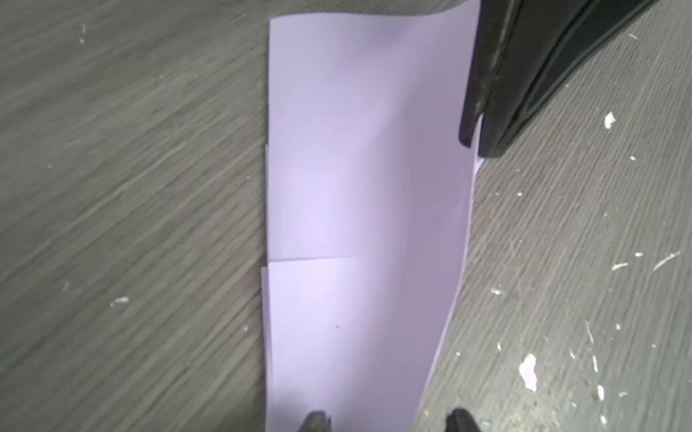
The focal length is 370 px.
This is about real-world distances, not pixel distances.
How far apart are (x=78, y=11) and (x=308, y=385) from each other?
158 millimetres

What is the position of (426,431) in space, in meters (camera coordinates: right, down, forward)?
(0.025, 0.062, 0.111)

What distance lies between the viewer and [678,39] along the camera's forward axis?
226 mm

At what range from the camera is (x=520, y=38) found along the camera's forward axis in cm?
8.0

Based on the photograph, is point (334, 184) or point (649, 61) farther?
point (649, 61)

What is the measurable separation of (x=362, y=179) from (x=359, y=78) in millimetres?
49

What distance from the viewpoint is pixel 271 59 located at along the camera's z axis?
162 millimetres

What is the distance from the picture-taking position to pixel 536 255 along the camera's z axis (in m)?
0.14

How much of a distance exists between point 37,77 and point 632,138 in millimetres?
258

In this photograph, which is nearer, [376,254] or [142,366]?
[142,366]

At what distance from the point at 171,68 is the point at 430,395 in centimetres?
14.7

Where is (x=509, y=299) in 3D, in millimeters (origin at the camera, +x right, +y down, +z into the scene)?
(61, 29, 133)

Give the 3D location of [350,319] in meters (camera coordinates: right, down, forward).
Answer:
(0.002, 0.031, 0.120)

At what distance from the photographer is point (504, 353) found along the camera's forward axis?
124 millimetres

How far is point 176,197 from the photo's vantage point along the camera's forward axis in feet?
0.43

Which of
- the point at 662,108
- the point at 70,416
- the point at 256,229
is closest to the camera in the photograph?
the point at 70,416

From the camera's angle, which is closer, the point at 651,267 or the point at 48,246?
the point at 48,246

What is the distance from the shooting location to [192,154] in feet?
0.46

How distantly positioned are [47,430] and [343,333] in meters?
0.08

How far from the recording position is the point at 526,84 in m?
0.08

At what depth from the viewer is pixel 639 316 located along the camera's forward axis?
0.14 metres

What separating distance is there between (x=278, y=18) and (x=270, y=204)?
8.8 centimetres

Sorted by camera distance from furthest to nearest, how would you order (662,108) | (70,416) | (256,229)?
(662,108), (256,229), (70,416)
